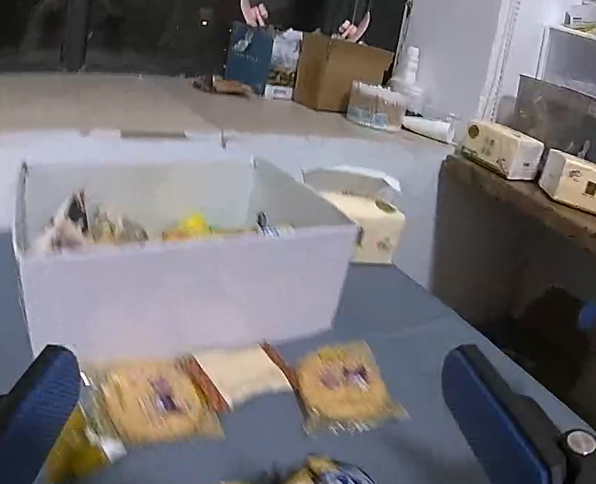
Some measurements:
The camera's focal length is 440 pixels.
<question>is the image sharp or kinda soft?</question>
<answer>It's a bit soft and blurry, so fine print on the packaging is hard to read.</answer>
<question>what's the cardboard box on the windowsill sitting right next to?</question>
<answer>It's next to a clear tub that looks full of cotton swabs.</answer>
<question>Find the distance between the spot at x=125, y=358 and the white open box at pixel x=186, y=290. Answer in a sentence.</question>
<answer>My estimate is 7.7 cm.</answer>
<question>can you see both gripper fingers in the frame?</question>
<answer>Yes, one shows at the left edge and the other on the right.</answer>
